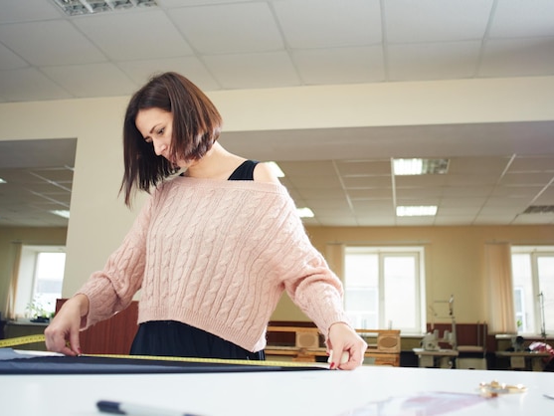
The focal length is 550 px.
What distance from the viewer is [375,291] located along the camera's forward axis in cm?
1148

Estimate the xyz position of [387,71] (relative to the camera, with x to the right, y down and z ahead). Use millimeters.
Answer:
(868, -1075, 4288)

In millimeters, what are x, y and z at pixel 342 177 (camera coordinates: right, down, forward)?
(903, -417, 7506)

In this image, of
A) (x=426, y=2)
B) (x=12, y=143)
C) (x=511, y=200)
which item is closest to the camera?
(x=426, y=2)

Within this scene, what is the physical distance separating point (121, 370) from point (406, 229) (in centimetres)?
1065

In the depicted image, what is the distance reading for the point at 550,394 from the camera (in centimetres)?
71

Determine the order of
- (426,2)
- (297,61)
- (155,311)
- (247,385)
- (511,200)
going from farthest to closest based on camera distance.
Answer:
(511,200), (297,61), (426,2), (155,311), (247,385)

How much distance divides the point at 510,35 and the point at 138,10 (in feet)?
8.25

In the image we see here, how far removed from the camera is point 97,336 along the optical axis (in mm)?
4402

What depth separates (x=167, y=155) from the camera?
1272 mm

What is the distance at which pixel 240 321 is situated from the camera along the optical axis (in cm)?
120

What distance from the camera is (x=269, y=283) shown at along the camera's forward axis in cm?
125

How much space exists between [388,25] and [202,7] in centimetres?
123

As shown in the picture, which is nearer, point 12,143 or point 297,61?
point 297,61

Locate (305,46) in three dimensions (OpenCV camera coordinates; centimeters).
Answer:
(21, -117, 395)

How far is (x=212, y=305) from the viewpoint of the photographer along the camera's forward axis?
119cm

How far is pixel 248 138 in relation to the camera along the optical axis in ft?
15.8

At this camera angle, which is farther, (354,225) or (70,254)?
(354,225)

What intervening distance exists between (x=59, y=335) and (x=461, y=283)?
10550mm

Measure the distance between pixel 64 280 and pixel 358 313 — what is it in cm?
782

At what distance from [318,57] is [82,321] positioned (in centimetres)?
328

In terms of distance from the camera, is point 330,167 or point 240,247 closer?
point 240,247

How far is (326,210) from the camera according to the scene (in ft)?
31.7
